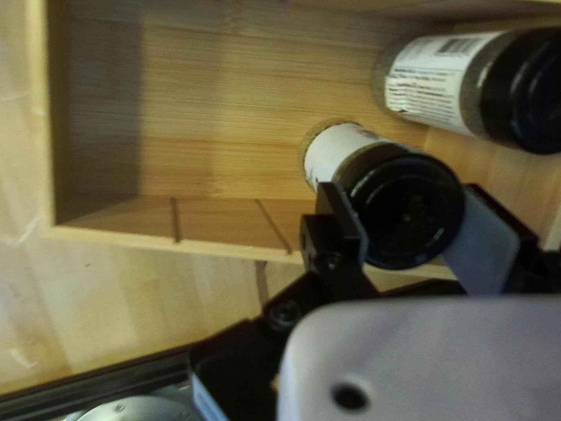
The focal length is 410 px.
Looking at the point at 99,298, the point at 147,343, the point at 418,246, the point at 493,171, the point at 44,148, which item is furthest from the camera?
the point at 147,343

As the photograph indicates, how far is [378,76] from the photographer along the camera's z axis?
0.280 m

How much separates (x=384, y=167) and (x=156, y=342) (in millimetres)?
262

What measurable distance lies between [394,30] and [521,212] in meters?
0.142

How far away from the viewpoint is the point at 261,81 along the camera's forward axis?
0.892ft

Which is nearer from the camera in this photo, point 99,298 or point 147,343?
point 99,298

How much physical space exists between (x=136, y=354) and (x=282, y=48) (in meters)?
0.263

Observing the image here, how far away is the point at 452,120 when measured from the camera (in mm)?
224

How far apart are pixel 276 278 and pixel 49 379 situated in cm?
20.2

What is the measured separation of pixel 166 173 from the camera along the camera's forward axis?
0.903ft

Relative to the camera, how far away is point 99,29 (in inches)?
9.20

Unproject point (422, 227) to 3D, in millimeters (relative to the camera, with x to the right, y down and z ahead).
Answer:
(51, 6, 156)

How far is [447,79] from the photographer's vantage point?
0.719 ft

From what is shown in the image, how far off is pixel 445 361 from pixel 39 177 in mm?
204

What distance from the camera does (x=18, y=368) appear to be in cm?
30.5

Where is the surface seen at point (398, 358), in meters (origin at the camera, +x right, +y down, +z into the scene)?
(0.022, 0.028, 0.081)

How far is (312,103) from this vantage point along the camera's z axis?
0.943ft

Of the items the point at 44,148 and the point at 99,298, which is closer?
the point at 44,148

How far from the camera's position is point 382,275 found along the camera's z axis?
36.6 cm

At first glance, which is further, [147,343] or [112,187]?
[147,343]

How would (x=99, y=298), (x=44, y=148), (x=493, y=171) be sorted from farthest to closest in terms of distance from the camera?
(x=99, y=298), (x=493, y=171), (x=44, y=148)

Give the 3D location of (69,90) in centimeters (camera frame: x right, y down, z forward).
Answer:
(-12.9, -7.4, 23.7)

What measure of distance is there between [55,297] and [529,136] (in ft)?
1.022
